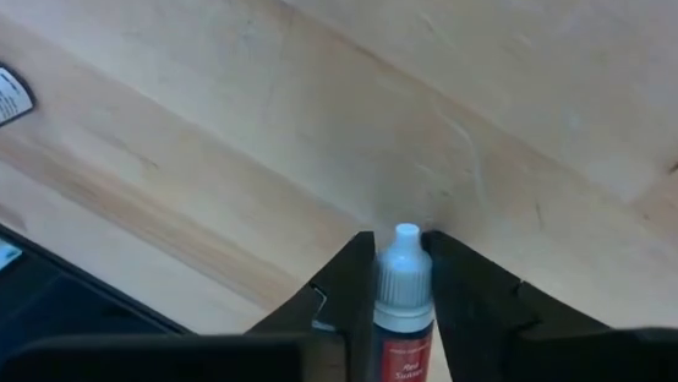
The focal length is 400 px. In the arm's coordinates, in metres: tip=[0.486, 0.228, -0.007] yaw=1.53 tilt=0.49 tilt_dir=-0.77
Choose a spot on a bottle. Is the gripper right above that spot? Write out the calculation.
Bottle: at (403, 304)
Going straight down, the gripper lands at: (410, 254)
Error right in the image: about 0.003 m
Error up in the image: about 0.005 m (as if seen from straight overhead; perspective puts the point's pixel below the landing spot)
Image right, in the arm's axes = (cos(yaw), sin(yaw)) = (cos(1.53), sin(1.53)) = (0.041, 0.999)
Image up, in the arm's axes = (-sin(yaw), cos(yaw)) = (-0.999, 0.041)
Move = error right * image right + error up * image up = 0.003 * (0.041, 0.999) + 0.005 * (-0.999, 0.041) = (-0.005, 0.003) m
Goal = tip + move = (0.486, 0.228) + (-0.005, 0.003) = (0.481, 0.231) m
Length of the move = sqrt((-0.005)^2 + 0.003^2) = 0.006 m
Lined up (within 0.02 m)? 0.006 < 0.02, so yes
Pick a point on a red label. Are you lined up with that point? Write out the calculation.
Red label: at (405, 353)
Going straight down, the gripper lands at: (410, 254)
Error right in the image: about 0.006 m
Error up in the image: about -0.006 m
Image right, in the arm's axes = (cos(yaw), sin(yaw)) = (cos(1.53), sin(1.53)) = (0.041, 0.999)
Image up, in the arm's axes = (-sin(yaw), cos(yaw)) = (-0.999, 0.041)
Move = error right * image right + error up * image up = 0.006 * (0.041, 0.999) + (-0.006) * (-0.999, 0.041) = (0.006, 0.006) m
Goal = tip + move = (0.486, 0.228) + (0.006, 0.006) = (0.492, 0.234) m
Length of the move = sqrt(0.006^2 + 0.006^2) = 0.008 m
Lined up (within 0.02 m)? 0.008 < 0.02, so yes
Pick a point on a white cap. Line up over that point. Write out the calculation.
White cap: at (405, 261)
Going straight down, the gripper lands at: (410, 254)
Error right in the image: about 0.002 m
Error up in the image: about 0.012 m
Image right, in the arm's axes = (cos(yaw), sin(yaw)) = (cos(1.53), sin(1.53)) = (0.041, 0.999)
Image up, in the arm's axes = (-sin(yaw), cos(yaw)) = (-0.999, 0.041)
Move = error right * image right + error up * image up = 0.002 * (0.041, 0.999) + 0.012 * (-0.999, 0.041) = (-0.012, 0.002) m
Goal = tip + move = (0.486, 0.228) + (-0.012, 0.002) = (0.474, 0.230) m
Length of the move = sqrt((-0.012)^2 + 0.002^2) = 0.012 m
Lined up to begin with (within 0.02 m)? 0.012 < 0.02, so yes
